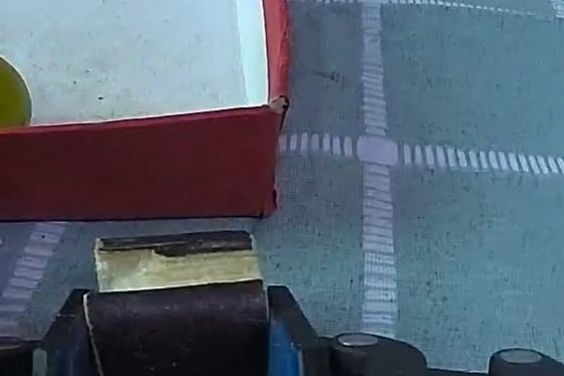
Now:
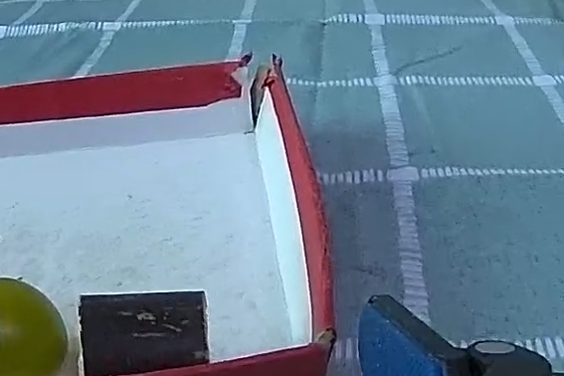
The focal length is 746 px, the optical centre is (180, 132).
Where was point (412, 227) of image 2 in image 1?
[376, 45]
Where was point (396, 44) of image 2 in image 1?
out of view
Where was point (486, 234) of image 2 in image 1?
[450, 58]
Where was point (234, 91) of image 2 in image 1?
out of view
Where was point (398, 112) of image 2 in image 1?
out of view
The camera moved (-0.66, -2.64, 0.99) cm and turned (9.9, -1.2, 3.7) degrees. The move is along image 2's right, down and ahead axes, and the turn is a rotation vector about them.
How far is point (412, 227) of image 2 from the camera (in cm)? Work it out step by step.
In image 1: (376, 45)
Lens distortion: too large to triangulate
Depth ≈ 27.2 cm
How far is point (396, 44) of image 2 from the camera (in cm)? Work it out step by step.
In image 1: out of view, so can't triangulate
Depth ≈ 44.5 cm
